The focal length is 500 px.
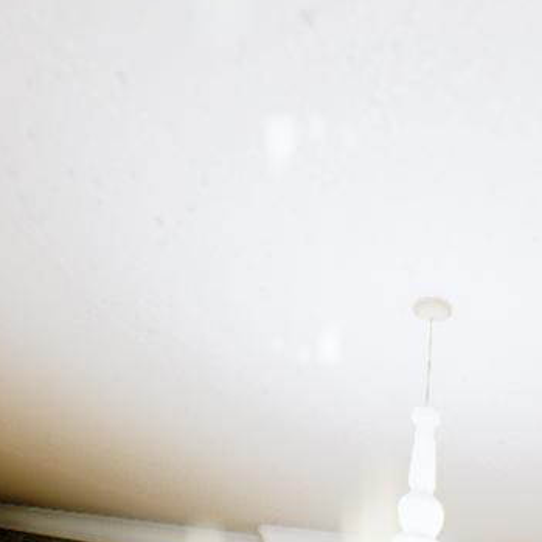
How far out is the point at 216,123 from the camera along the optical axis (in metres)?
1.05

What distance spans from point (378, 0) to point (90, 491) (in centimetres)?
446

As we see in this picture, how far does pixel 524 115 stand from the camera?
848mm

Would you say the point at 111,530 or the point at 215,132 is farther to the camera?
the point at 111,530

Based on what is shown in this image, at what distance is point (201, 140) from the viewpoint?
1.09 m

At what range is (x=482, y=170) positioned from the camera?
0.96 metres

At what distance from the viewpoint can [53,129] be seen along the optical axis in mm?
1189

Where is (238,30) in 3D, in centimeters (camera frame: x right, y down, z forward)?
(-5, -43, 88)

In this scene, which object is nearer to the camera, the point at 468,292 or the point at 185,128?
the point at 185,128

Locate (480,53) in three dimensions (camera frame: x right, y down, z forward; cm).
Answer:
(35, -36, 79)

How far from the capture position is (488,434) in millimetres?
1799

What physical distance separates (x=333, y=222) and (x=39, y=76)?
71 cm

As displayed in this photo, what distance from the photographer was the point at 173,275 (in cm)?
153

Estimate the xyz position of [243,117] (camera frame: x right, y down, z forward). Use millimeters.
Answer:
(-54, -317, 1018)

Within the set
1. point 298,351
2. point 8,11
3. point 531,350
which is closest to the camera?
point 8,11

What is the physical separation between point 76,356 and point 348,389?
3.81 ft

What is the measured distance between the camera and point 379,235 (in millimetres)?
1170

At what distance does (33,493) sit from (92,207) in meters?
4.57

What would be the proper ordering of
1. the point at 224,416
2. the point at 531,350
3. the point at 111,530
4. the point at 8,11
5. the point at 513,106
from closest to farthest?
the point at 513,106 < the point at 8,11 < the point at 531,350 < the point at 224,416 < the point at 111,530

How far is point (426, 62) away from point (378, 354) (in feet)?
3.21

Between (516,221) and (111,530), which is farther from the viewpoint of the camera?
(111,530)

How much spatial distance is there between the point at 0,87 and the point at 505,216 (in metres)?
1.14

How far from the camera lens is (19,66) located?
107 centimetres
